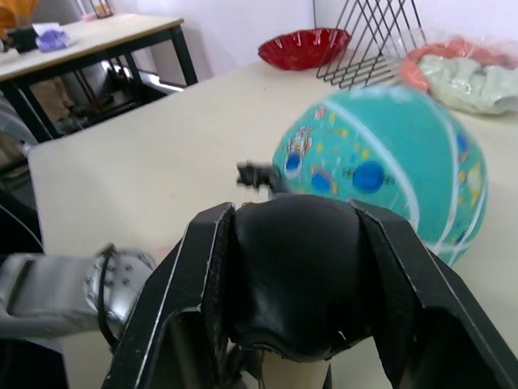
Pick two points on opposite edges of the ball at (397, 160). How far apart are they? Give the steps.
True size ≈ 16.2 cm
Opposite edges: (302, 116), (486, 202)
Size in the image = √((486 - 302)² + (202 - 116)²) = 203 px
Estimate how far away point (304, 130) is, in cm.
26.5
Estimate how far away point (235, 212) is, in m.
0.091
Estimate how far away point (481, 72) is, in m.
0.496
